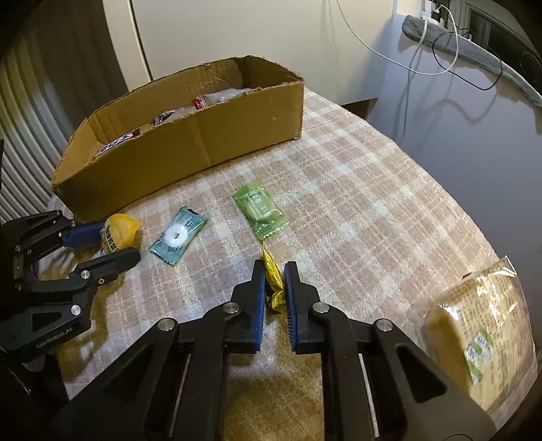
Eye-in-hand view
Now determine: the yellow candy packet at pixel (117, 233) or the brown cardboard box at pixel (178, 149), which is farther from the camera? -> the brown cardboard box
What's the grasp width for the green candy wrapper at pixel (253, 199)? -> 23mm
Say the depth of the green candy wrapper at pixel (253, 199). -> 155mm
